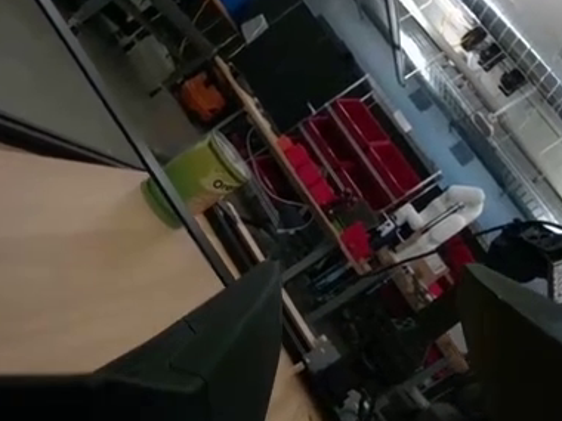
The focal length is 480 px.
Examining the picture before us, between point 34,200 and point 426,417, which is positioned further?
point 426,417

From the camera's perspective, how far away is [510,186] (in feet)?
14.059

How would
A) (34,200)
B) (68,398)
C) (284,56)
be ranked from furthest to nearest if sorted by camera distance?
(284,56) > (34,200) > (68,398)

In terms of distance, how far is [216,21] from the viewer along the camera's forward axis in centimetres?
383.7

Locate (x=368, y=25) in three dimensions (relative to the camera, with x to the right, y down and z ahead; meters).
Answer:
(0.891, -1.863, 4.724)

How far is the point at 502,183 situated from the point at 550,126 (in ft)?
2.513

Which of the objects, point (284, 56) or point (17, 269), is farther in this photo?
point (284, 56)

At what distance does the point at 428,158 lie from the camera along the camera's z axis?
4.509 m

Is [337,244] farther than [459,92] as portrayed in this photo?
No

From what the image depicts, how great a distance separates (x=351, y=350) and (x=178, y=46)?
388.4 centimetres

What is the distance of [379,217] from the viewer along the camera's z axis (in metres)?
3.300

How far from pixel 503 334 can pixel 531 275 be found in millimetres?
673

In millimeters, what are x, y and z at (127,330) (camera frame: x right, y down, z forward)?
(-109, 86, 360)

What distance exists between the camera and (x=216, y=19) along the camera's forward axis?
3834 mm

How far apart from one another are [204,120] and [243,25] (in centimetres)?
95.9

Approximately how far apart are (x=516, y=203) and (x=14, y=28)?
161.25 inches

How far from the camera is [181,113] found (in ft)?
15.324

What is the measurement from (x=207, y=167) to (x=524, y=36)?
11.944ft

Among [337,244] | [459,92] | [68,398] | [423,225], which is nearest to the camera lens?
[68,398]

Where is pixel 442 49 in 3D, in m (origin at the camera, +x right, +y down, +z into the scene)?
(1.518, -1.511, 4.321)

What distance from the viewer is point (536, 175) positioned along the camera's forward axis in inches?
161.59

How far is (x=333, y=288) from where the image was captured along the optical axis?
3540 millimetres

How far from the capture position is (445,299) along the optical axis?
0.698 metres
